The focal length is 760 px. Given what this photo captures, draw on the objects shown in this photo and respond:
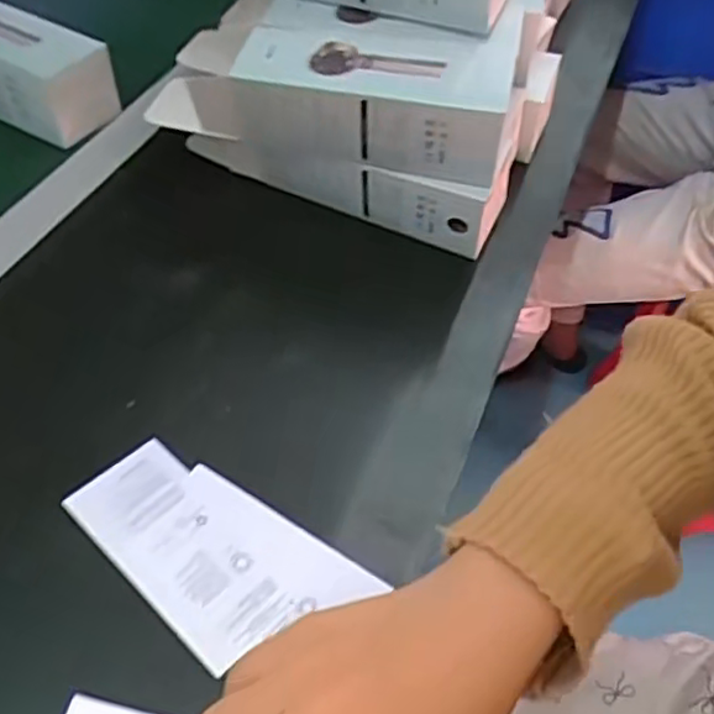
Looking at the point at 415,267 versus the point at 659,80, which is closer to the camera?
the point at 415,267

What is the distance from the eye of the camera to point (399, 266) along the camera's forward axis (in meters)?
0.523

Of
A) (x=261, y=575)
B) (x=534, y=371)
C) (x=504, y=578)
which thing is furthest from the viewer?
(x=534, y=371)

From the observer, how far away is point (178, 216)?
0.523 meters

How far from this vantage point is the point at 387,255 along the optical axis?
0.528 metres

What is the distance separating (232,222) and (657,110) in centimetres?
78.2

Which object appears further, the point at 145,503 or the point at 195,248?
the point at 195,248

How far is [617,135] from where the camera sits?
1085 millimetres

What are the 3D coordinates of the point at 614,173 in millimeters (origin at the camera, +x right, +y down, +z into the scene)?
(393, -280, 1155)

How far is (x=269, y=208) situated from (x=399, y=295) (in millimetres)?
116

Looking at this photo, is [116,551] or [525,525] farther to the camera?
[116,551]

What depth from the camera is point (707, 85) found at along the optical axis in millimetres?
1061

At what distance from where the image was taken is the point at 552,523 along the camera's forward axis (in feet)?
0.968

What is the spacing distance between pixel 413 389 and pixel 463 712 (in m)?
0.237

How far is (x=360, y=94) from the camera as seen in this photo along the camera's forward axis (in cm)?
42.8

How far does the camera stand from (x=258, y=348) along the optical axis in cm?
49.6

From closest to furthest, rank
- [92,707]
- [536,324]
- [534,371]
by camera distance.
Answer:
1. [92,707]
2. [536,324]
3. [534,371]

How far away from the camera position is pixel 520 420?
1.311 metres

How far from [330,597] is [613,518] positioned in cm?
13.4

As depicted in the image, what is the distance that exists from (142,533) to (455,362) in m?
0.205

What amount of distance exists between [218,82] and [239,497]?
0.237m

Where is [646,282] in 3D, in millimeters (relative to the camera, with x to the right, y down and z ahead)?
(352, -91, 920)

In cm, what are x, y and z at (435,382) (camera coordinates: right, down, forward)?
(4.8, 1.5, 46.2)
